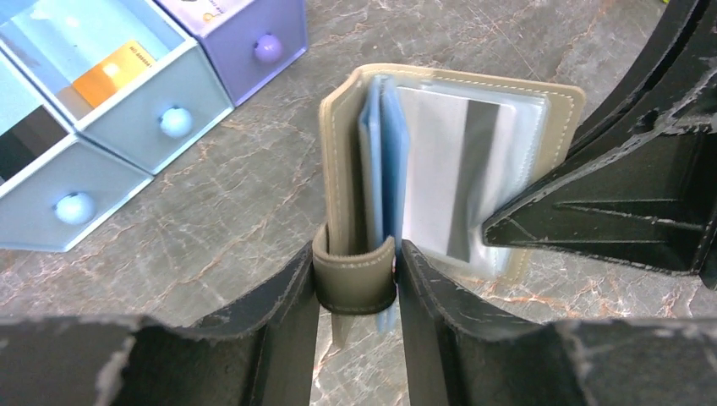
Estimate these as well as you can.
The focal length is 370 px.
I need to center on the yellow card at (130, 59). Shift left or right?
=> Left.
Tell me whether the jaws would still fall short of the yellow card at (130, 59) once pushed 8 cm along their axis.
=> Yes.
